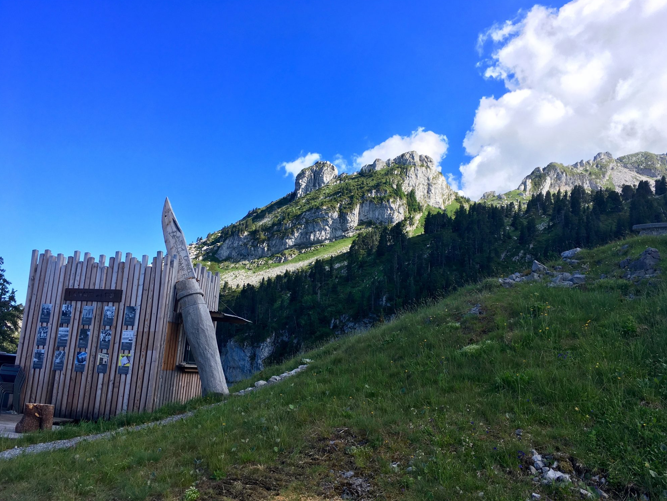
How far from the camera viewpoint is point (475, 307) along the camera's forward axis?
37.4ft

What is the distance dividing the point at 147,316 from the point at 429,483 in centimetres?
1004

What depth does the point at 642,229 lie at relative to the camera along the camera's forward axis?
2178 centimetres

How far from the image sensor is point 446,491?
4.54 metres

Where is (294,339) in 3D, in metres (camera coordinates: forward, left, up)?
(62.42, 6.02, -13.92)

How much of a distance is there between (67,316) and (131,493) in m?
9.45

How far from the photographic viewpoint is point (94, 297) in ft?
40.5

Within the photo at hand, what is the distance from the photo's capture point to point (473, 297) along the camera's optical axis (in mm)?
12789

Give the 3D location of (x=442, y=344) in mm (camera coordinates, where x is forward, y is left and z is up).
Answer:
(9483, -2574, -2230)

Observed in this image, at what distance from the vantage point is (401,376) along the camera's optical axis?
27.4ft

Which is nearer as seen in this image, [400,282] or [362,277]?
[400,282]

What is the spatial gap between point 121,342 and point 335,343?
6831mm

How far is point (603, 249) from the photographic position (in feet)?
52.7

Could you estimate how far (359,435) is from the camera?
6145mm

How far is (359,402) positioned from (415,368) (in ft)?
5.82

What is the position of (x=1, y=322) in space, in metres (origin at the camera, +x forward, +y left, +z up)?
(30.61, 25.23, -5.50)

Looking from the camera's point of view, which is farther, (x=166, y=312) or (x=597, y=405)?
(x=166, y=312)

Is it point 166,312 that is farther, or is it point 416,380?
point 166,312

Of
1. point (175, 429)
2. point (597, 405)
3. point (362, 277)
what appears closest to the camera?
point (597, 405)

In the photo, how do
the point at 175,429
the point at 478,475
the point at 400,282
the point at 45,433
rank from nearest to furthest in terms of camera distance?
the point at 478,475
the point at 175,429
the point at 45,433
the point at 400,282

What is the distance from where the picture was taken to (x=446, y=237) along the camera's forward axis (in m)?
77.8

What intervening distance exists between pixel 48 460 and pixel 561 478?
7.27 m

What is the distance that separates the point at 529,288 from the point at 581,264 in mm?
4635
